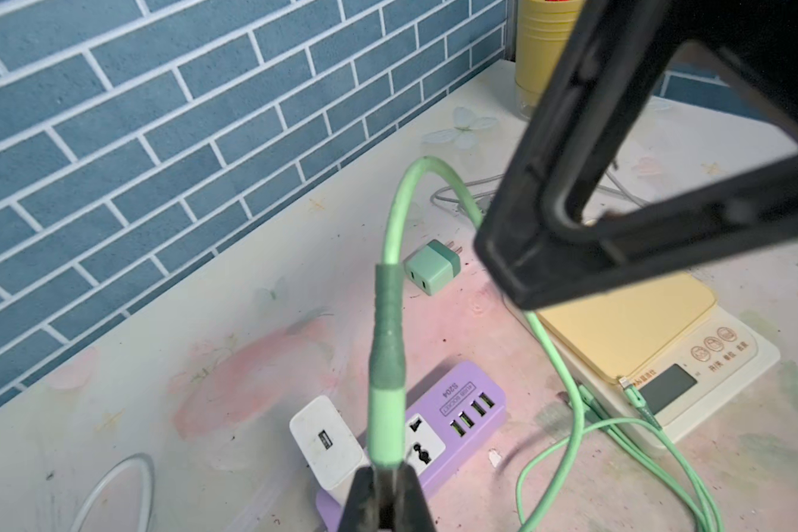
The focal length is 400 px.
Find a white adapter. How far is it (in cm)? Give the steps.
Position in the image: (327, 442)
Edge pixels: (308, 464), (354, 436)
Size in the image = sqrt((354 - 308)^2 + (464 - 436)^2) = 54 px
True size: about 3.3 cm
Depth = focal length * true size / size in the image = 400 * 3.3 / 54 = 24.4 cm
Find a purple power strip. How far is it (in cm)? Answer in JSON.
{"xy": [450, 407], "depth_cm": 31.7}
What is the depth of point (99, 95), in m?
0.383
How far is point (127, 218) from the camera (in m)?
0.447
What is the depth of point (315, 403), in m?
0.278
